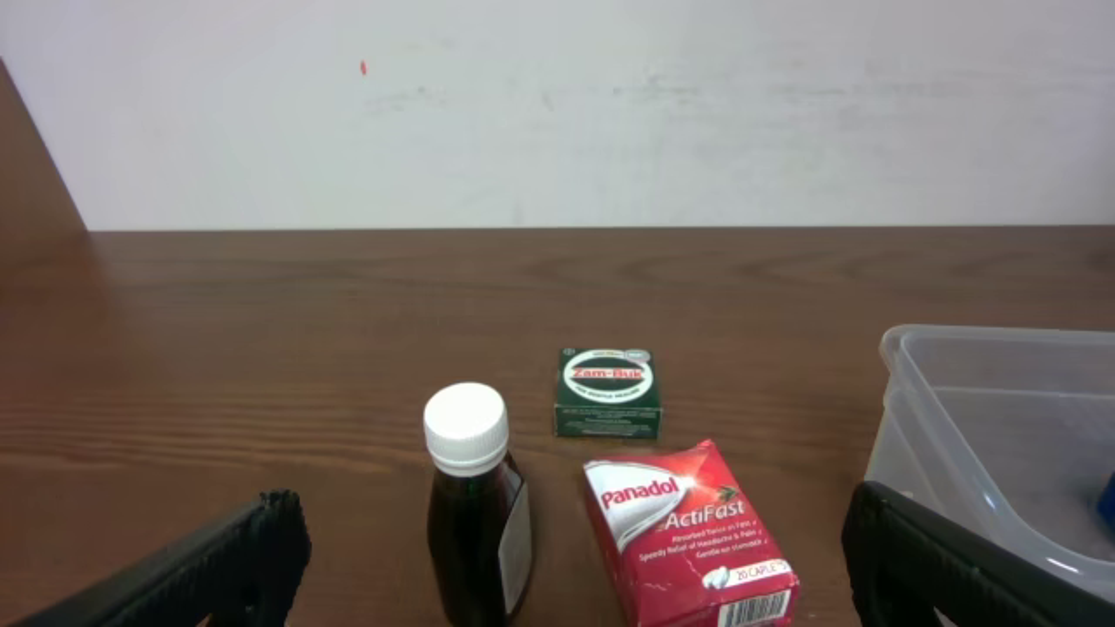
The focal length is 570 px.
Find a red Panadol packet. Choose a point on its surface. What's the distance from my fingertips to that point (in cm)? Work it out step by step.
Where the fingertips would meet: pixel (556, 515), depth ≈ 9.5 cm
Red Panadol packet: pixel (702, 573), depth ≈ 22.8 cm
Forward = object depth - fingertip depth = 22.8 - 9.5 = 13.3 cm
Right of the fingertips ≈ 5.8 cm
Down from the fingertips ≈ 7.1 cm
Distance = sqrt(forward^2 + right^2 + down^2) = sqrt(13.3^2 + 5.8^2 + 7.1^2) = 16.2 cm
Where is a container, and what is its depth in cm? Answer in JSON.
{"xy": [993, 451], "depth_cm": 28.8}
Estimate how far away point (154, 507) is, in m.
0.31
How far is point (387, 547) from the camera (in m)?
0.28
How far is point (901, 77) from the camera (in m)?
0.52
